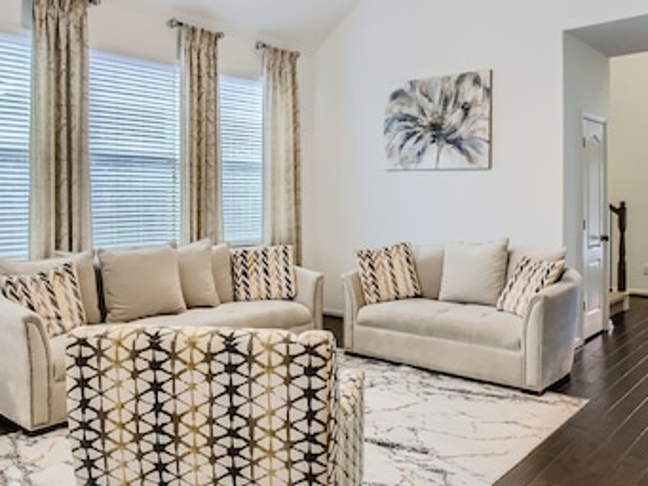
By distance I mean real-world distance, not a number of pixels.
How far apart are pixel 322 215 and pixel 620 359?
10.7 feet

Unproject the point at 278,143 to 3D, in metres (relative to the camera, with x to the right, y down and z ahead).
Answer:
(-0.48, -1.06, 6.19)

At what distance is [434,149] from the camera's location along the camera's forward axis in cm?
562

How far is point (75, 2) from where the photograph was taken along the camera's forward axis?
14.7 feet

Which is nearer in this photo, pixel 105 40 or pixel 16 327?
pixel 16 327

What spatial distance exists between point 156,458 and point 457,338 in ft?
9.78

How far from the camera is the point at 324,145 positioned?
660 centimetres

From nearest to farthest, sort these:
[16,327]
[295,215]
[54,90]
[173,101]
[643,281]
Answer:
1. [16,327]
2. [54,90]
3. [173,101]
4. [295,215]
5. [643,281]

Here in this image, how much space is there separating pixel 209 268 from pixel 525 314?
7.76ft

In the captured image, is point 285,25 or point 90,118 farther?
point 285,25

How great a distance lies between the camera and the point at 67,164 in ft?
14.7

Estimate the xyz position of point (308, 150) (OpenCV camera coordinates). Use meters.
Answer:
(-0.17, -1.04, 6.63)

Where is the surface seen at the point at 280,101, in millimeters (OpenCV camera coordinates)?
(-458, -1490, 6154)

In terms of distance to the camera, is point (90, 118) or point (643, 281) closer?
point (90, 118)

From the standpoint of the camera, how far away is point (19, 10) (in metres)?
4.27

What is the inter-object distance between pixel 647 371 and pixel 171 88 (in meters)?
4.53

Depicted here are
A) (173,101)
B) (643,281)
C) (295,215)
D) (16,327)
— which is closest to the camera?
(16,327)

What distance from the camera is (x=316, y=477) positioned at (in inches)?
66.8

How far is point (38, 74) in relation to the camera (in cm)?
433

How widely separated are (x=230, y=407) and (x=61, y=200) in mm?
3388

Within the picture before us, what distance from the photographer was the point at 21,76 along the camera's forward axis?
14.2ft

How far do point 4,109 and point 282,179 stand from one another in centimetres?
272

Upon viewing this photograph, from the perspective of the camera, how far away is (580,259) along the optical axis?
5.23m
